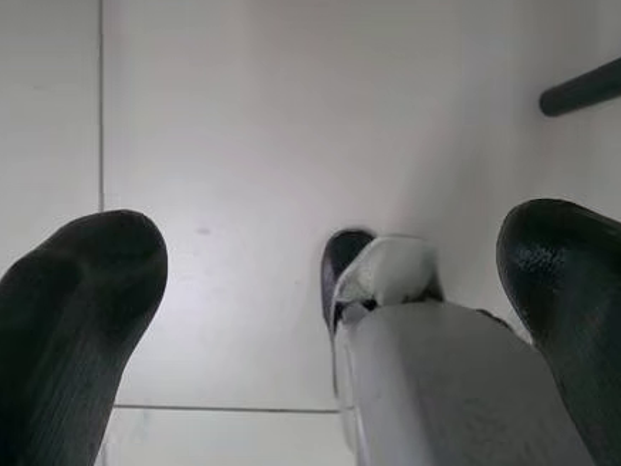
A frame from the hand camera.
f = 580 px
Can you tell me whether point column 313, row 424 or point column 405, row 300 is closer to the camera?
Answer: point column 405, row 300
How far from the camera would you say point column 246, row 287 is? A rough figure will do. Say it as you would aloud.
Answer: sixty-four centimetres
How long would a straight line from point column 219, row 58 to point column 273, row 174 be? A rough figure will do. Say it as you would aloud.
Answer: fourteen centimetres
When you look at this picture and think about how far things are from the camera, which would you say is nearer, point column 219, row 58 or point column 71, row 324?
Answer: point column 71, row 324
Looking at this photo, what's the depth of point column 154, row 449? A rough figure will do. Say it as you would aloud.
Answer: sixty-six centimetres
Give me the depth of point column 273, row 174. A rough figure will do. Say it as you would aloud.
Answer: sixty-three centimetres
